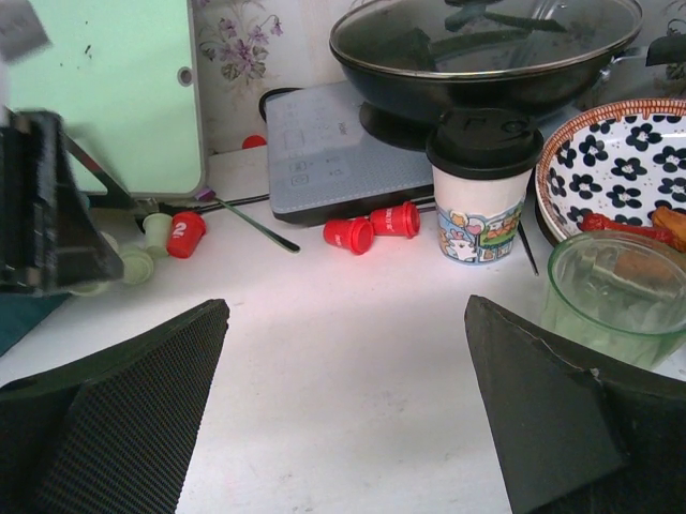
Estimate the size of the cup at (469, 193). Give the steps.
Real span ≈ 13.2 cm
Edges: (450, 258), (495, 109)
Span in the image = √((495 - 450)² + (258 - 109)²) = 156 px
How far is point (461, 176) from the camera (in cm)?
31.1
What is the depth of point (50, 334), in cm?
39.2
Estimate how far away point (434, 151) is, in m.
0.327
